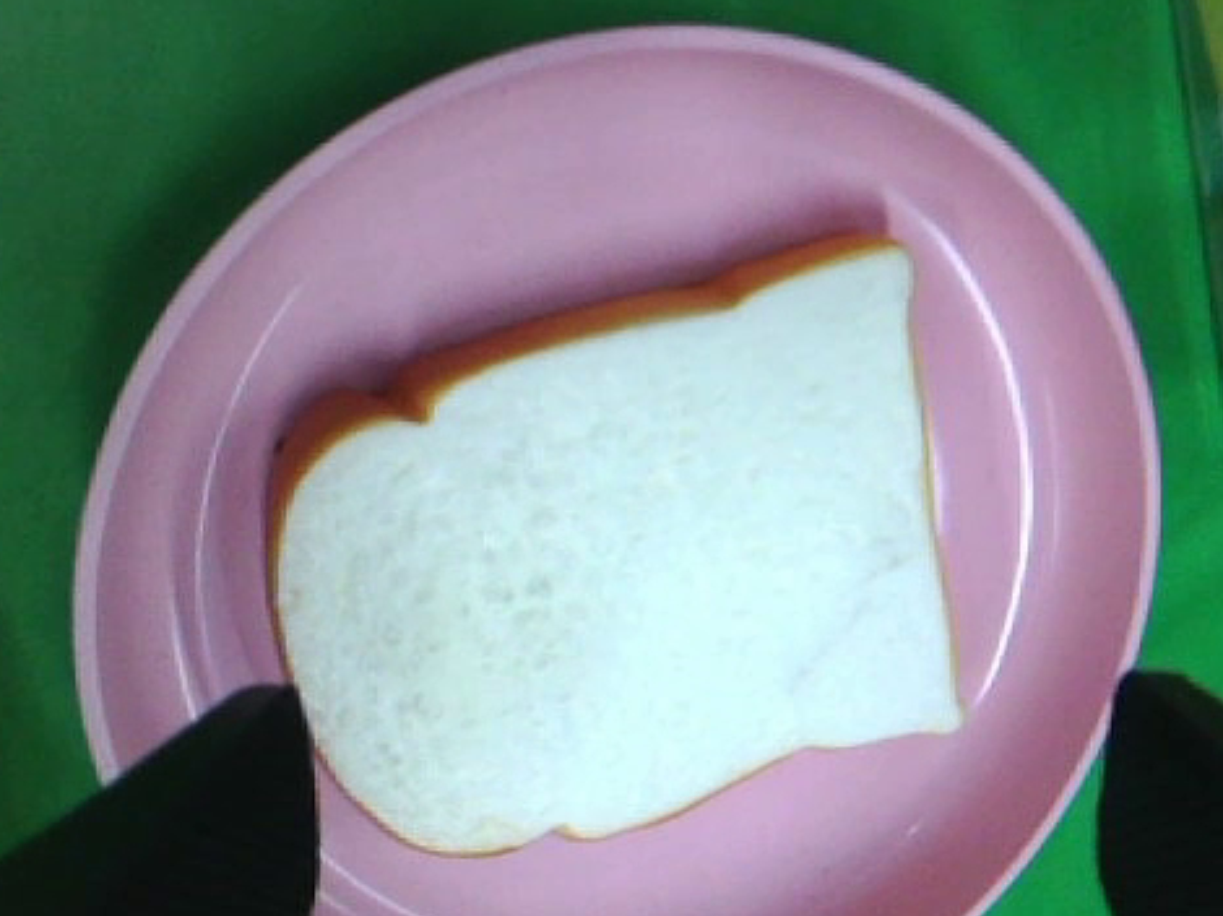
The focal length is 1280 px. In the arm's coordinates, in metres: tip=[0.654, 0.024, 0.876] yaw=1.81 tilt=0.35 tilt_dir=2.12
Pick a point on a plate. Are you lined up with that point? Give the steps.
Plate: at (657, 149)
Where the gripper would land: (475, 447)
Offset right in the picture ≈ 0.037 m
Offset up in the picture ≈ 0.051 m
Picture right, in the arm's axes = (cos(yaw), sin(yaw)) = (cos(1.81), sin(1.81)) = (-0.237, 0.972)
Picture up, in the arm's axes = (-sin(yaw), cos(yaw)) = (-0.972, -0.237)
Move = offset right · picture right + offset up · picture up = 0.037 · (-0.237, 0.972) + 0.051 · (-0.972, -0.237) = (-0.058, 0.024) m
Goal = tip + move = (0.654, 0.024) + (-0.058, 0.024) = (0.596, 0.048) m
Distance to move = √((-0.058)² + 0.024²) = 0.063 m
Lined up (within 0.02 m)? 0.063 ≥ 0.02, so no
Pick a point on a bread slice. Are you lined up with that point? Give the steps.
Bread slice: at (618, 565)
Where the gripper would land: (475, 447)
Offset right in the picture ≈ 0.026 m
Offset up in the picture ≈ -0.025 m
Picture right, in the arm's axes = (cos(yaw), sin(yaw)) = (cos(1.81), sin(1.81)) = (-0.237, 0.972)
Picture up, in the arm's axes = (-sin(yaw), cos(yaw)) = (-0.972, -0.237)
Move = offset right · picture right + offset up · picture up = 0.026 · (-0.237, 0.972) + (-0.025) · (-0.972, -0.237) = (0.018, 0.031) m
Goal = tip + move = (0.654, 0.024) + (0.018, 0.031) = (0.672, 0.055) m
Distance to move = √(0.018² + 0.031²) = 0.036 m
Lined up (within 0.02 m)? 0.036 ≥ 0.02, so no
